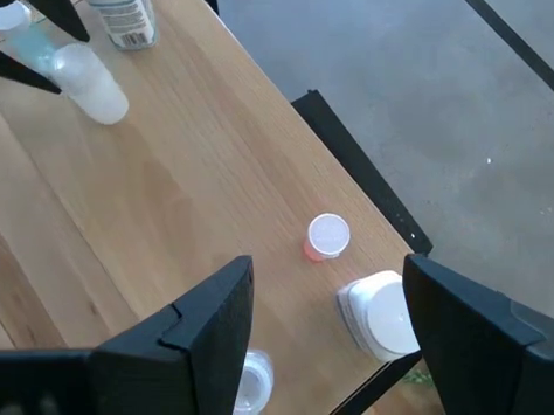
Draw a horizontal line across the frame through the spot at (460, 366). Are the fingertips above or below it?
above
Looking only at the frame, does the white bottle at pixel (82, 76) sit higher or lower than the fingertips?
higher
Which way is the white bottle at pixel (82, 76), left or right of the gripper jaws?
left
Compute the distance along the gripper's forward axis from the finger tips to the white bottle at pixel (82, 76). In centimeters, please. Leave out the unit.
17
